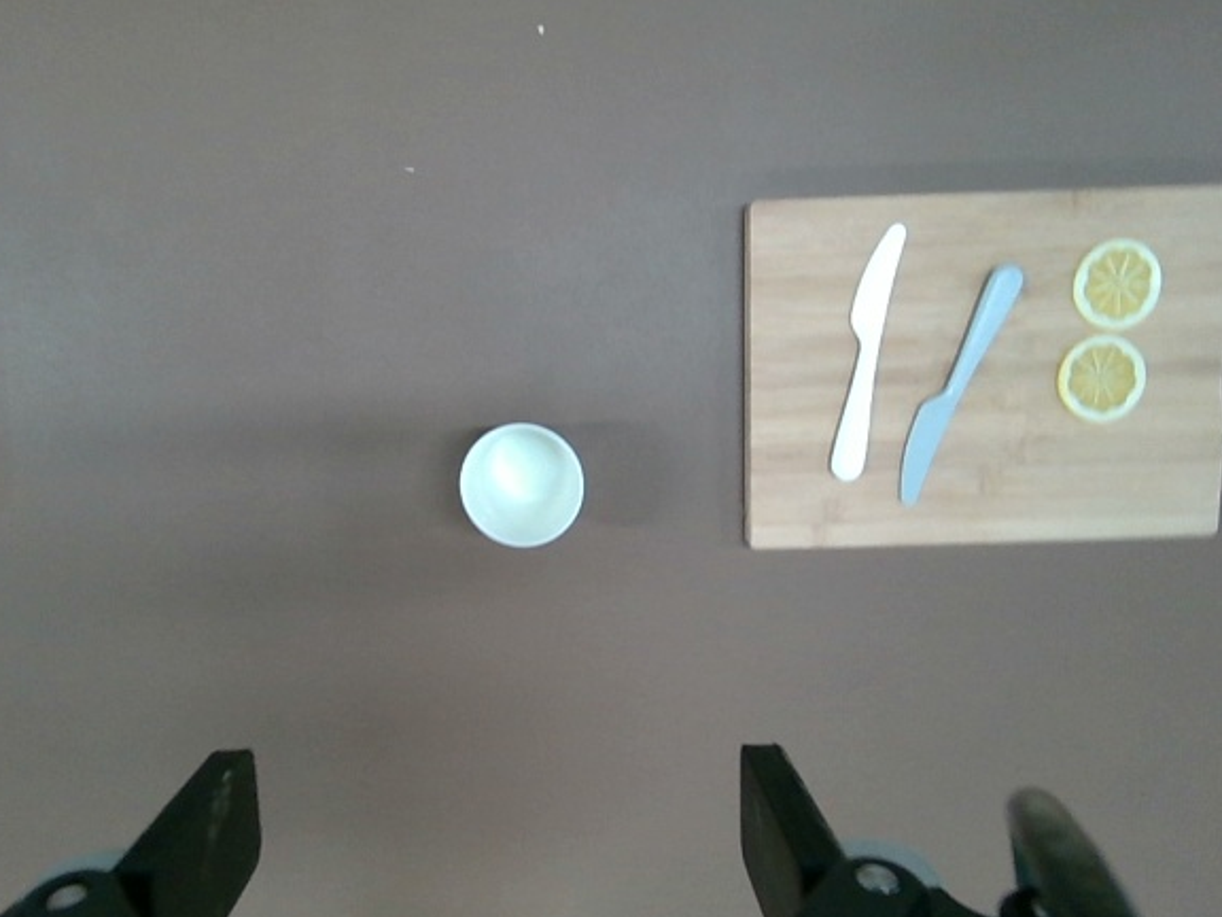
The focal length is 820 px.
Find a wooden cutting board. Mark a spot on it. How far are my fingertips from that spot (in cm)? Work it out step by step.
Where the fingertips would meet: pixel (498, 758), depth ≈ 16.4 cm
Wooden cutting board: pixel (1025, 472), depth ≈ 57.0 cm
Forward = object depth - fingertip depth = 57.0 - 16.4 = 40.6 cm
Right of the fingertips ≈ 34.2 cm
Down from the fingertips ≈ -5.1 cm
Total distance = √(forward² + right² + down²) = √(40.6² + 34.2² + (-5.1)²) = 53.3 cm
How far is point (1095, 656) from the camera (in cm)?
59.9
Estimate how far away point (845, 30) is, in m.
0.544
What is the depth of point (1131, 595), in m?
0.592
